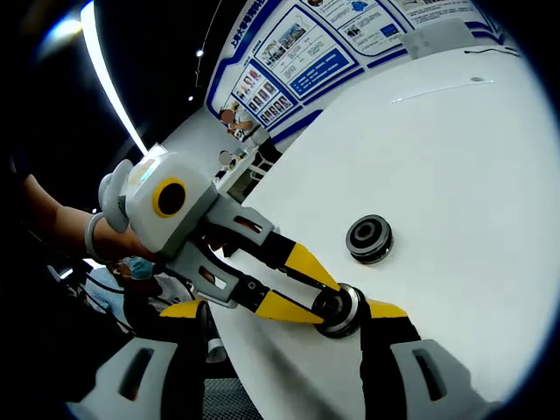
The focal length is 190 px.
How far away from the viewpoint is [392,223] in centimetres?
15.4

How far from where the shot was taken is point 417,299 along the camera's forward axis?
0.308ft

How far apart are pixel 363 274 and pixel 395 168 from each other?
0.462ft

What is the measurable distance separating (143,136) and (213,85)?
1773 mm

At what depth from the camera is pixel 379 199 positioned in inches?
7.35

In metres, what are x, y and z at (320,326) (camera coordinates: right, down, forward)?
(0.027, 0.080, 0.117)

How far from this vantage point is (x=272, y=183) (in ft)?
1.71

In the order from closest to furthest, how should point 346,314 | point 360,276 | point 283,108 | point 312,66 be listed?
point 346,314 < point 360,276 < point 312,66 < point 283,108

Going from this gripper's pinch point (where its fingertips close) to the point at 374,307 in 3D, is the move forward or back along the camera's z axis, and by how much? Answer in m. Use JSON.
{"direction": "back", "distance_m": 0.047}

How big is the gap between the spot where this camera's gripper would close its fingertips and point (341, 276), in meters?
0.06

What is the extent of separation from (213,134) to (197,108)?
0.85 m

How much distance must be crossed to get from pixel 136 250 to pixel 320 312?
0.603 ft

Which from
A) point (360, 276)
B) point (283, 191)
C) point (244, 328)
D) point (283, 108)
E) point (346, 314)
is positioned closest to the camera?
point (346, 314)

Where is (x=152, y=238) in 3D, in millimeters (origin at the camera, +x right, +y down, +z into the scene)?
(-88, 15, 102)

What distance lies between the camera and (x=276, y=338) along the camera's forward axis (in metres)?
0.16

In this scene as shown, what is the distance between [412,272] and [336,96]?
2.54m

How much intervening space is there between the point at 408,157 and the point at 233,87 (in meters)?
3.56

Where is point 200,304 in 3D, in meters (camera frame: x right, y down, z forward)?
(-0.047, 0.050, 0.090)

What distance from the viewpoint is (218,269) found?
0.13 meters

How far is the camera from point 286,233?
284mm

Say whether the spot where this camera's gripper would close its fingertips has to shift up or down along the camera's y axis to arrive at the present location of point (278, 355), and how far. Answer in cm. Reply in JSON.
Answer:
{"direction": "down", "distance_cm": 6.9}

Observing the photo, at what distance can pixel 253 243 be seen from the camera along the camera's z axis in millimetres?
139

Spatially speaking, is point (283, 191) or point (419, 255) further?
point (283, 191)

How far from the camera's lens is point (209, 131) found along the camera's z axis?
3.67 metres

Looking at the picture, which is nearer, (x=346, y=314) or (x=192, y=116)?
(x=346, y=314)

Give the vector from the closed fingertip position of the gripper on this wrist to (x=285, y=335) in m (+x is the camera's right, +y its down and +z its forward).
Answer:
(-0.002, 0.052, 0.027)

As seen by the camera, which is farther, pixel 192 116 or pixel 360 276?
pixel 192 116
